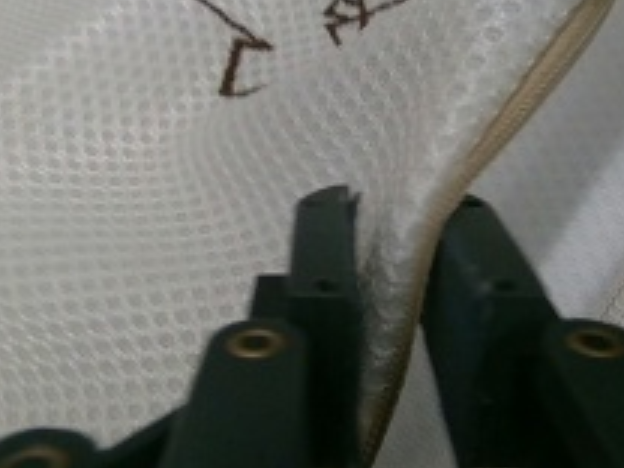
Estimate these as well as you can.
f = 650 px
Input: Please report the distance between the lens and the spot at pixel (544, 340). A rough figure will do.
Output: 7 cm
Input: Please report the distance between the lens and the spot at pixel (589, 340). A rough figure will do.
Output: 7 cm
Input: Please report the distance between the lens and the spot at pixel (7, 394). A rough figure will do.
Output: 13 cm
Input: Please report the distance between the lens and the spot at pixel (190, 130). A rough figure will do.
Output: 15 cm
